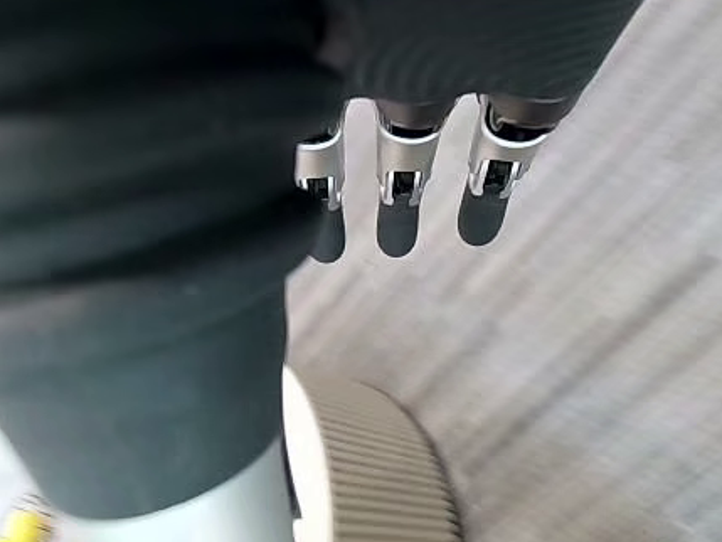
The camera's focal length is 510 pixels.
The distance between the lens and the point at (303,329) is one hundred eleven centimetres.
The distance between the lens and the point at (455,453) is seventy-two centimetres.
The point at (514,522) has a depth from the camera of sixty-three centimetres.
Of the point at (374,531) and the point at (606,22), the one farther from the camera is the point at (374,531).
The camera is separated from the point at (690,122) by sixty-one centimetres.
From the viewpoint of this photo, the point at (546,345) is sixty-seven centimetres away.
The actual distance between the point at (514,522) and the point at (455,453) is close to twelve centimetres.
